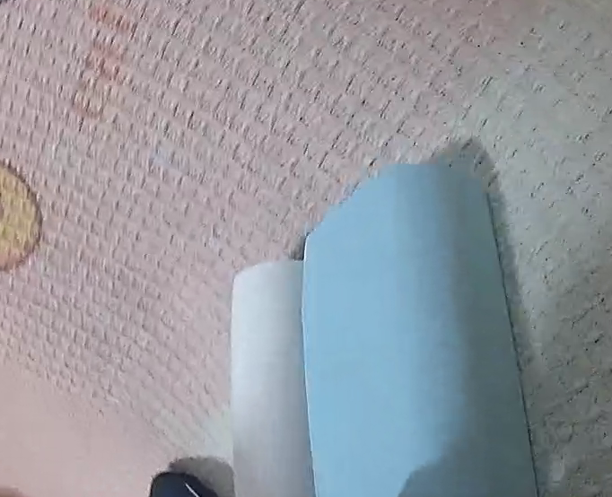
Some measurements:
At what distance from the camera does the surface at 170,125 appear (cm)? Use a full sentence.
The camera sees the surface at 170,125 at a depth of 21.6 centimeters.
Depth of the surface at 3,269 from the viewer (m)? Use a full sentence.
Relative to the camera, the surface at 3,269 sits at a depth of 0.271 meters.
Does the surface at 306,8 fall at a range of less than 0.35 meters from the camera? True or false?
true
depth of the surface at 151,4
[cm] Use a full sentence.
The surface at 151,4 lies at roughly 19.3 centimeters from the camera.
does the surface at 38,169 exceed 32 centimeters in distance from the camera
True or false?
false
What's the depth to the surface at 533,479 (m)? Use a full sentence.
The surface at 533,479 appears at a camera distance of 0.107 meters.
